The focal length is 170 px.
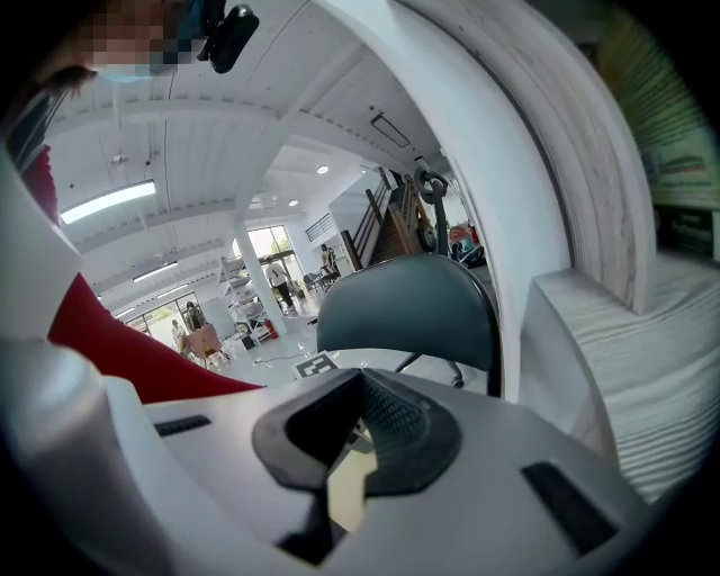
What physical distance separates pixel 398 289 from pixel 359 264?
3487mm

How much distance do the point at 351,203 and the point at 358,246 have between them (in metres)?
1.274

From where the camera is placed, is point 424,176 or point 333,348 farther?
point 424,176

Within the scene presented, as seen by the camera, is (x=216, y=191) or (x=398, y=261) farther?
(x=216, y=191)

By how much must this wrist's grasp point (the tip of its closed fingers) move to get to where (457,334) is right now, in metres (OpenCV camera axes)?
(0.161, 0.024, 0.136)

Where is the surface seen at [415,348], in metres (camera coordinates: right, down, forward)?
(0.103, 0.116, 0.297)

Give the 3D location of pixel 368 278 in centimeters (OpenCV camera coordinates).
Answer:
(1.8, -1.7, 36.9)

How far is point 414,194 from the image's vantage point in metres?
4.230

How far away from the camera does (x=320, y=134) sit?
1857mm

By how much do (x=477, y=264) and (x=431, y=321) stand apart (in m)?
1.771

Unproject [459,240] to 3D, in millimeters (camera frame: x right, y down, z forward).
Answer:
(1155, -532, 1774)

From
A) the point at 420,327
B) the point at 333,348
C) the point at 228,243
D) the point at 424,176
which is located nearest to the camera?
the point at 420,327

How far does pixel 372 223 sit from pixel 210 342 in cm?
478.5

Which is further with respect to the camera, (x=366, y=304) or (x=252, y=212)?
(x=252, y=212)

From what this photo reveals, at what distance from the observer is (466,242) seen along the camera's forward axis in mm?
1766

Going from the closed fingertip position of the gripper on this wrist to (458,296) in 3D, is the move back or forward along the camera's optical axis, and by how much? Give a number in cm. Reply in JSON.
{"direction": "forward", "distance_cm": 13.7}

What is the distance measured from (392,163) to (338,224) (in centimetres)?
196.0

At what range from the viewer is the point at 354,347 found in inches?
15.81

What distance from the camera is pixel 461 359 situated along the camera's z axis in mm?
236

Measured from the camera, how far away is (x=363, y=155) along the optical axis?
8.880 feet

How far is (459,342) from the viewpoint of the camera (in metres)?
0.240

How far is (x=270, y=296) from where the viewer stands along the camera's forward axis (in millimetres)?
3163

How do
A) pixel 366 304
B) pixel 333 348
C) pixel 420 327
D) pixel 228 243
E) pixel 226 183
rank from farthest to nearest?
pixel 228 243 > pixel 226 183 > pixel 333 348 > pixel 366 304 > pixel 420 327

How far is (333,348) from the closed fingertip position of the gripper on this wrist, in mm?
358

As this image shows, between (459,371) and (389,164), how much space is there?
4225mm

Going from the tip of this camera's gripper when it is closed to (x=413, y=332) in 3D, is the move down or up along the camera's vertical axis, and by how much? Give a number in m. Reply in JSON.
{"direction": "down", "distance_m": 0.032}

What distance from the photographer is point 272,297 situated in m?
3.185
